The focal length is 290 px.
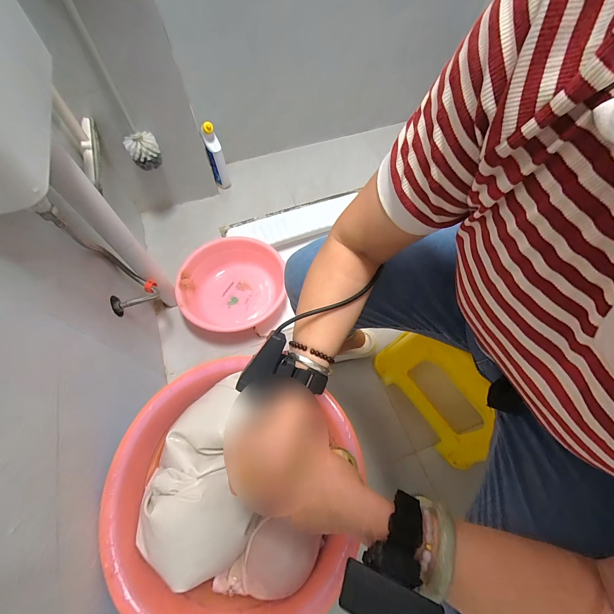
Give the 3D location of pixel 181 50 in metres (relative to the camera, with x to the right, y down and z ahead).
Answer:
(-0.355, -0.723, 0.822)

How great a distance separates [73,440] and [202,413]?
0.176 m

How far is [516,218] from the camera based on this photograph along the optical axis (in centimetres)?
18.4

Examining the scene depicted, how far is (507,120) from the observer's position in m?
0.156

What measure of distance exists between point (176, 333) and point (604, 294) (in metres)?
0.874

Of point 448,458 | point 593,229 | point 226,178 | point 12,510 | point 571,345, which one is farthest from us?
point 226,178

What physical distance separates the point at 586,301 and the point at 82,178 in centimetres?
69.4

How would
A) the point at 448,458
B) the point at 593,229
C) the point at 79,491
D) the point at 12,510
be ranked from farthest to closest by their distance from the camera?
the point at 448,458 → the point at 79,491 → the point at 12,510 → the point at 593,229

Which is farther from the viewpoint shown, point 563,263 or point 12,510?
point 12,510

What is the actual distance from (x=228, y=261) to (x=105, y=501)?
63.3 centimetres

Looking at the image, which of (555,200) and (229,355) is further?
(229,355)

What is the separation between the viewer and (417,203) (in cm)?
23.2

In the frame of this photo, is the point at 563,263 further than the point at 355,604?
No

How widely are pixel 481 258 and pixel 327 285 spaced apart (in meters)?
0.143

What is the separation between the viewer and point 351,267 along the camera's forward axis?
1.018ft

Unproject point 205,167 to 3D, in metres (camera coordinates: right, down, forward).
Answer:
(-0.350, -0.481, 1.008)

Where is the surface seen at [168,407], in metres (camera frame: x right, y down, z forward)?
(-0.217, 0.157, 0.457)

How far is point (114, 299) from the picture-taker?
2.079 feet

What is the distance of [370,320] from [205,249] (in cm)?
60.9

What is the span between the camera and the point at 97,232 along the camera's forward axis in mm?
600

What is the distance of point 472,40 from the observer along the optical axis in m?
0.169

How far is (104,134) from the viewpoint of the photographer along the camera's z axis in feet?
2.521

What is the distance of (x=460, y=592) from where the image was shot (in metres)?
0.225
